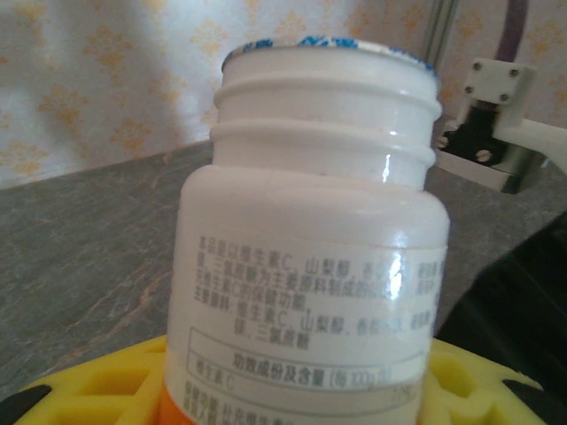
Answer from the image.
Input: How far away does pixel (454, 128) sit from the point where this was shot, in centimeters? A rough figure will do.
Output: 16
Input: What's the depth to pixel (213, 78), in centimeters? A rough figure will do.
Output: 55
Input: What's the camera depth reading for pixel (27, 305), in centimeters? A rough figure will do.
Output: 33
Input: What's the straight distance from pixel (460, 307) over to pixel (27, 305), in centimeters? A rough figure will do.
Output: 37
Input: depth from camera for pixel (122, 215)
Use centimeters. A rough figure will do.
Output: 44
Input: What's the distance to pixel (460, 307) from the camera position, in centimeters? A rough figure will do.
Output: 12
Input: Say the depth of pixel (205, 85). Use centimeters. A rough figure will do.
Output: 55
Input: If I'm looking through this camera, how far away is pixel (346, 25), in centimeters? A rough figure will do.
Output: 62
